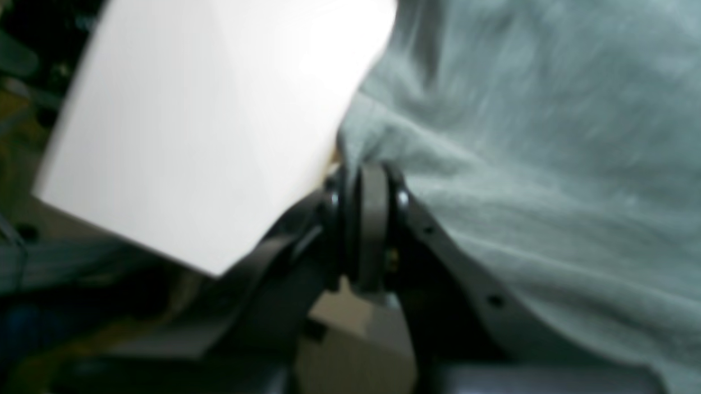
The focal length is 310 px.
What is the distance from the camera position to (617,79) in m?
0.169

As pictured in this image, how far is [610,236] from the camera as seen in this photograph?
15.6 cm

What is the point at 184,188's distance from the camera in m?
0.187

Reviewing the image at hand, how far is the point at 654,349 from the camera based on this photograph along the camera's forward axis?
0.479ft

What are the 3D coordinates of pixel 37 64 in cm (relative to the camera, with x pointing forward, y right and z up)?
(72.9, -74.4, 31.5)

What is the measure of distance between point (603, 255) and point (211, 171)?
224 millimetres

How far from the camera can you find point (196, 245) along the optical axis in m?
0.183

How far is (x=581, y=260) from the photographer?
154 millimetres

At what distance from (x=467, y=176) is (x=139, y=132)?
7.85 inches

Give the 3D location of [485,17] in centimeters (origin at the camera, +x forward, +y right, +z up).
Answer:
(17.4, 7.8, 10.3)

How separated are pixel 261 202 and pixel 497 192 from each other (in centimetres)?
13.3

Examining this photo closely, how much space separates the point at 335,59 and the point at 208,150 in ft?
0.313

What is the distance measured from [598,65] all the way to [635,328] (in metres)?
0.143

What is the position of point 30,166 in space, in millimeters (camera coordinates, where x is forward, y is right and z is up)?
(1030, -1075, 102)

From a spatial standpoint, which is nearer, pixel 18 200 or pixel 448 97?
pixel 448 97

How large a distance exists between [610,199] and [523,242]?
0.054 meters

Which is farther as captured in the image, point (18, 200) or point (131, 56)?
point (18, 200)

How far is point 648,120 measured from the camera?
162 mm

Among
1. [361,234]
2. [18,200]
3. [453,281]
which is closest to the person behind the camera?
[453,281]

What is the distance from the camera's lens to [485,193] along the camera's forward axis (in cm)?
16.0

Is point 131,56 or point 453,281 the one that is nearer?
point 453,281

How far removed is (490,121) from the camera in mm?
167

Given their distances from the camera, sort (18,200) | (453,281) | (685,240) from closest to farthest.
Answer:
(453,281) → (685,240) → (18,200)
